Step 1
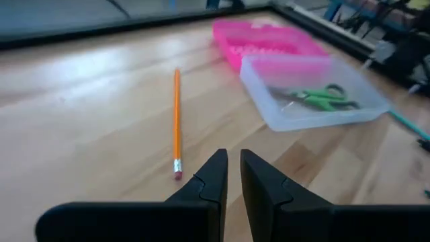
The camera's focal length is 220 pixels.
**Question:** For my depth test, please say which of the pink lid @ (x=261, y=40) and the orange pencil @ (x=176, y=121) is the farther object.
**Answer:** the pink lid

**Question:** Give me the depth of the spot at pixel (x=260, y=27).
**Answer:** 0.478 meters

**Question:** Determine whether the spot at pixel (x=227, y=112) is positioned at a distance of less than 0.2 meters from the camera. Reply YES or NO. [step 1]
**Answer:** NO

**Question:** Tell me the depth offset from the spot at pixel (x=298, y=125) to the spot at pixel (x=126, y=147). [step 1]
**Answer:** -0.075 meters

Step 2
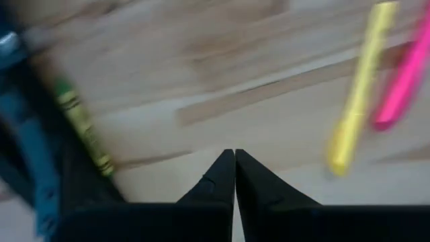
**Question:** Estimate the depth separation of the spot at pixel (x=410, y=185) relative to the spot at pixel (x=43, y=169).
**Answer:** 0.066 meters

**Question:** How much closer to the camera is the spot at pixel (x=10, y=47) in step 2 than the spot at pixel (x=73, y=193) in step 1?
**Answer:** 0.054 meters

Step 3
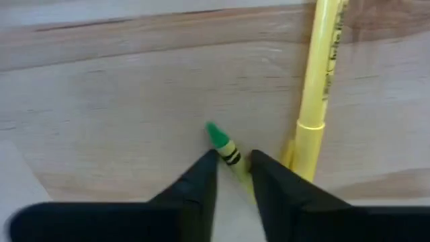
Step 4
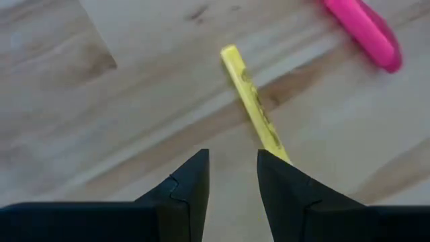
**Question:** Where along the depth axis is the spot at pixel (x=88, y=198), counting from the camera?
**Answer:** 0.116 meters

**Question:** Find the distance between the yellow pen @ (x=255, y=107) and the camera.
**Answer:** 0.126 meters

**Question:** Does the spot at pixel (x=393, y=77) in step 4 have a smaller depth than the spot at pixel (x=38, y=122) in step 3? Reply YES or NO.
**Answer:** NO

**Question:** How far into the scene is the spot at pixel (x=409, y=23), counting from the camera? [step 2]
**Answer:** 0.142 meters

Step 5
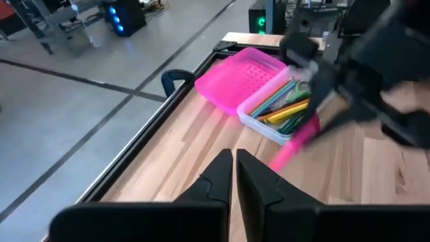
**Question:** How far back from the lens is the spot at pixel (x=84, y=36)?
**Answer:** 3.368 meters

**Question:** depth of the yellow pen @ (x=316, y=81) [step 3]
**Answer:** 0.080 meters

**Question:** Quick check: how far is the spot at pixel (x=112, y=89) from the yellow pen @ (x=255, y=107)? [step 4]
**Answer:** 0.078 meters

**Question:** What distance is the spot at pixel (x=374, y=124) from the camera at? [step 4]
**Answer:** 0.151 meters

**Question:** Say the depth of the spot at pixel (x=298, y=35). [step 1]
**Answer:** 0.503 meters

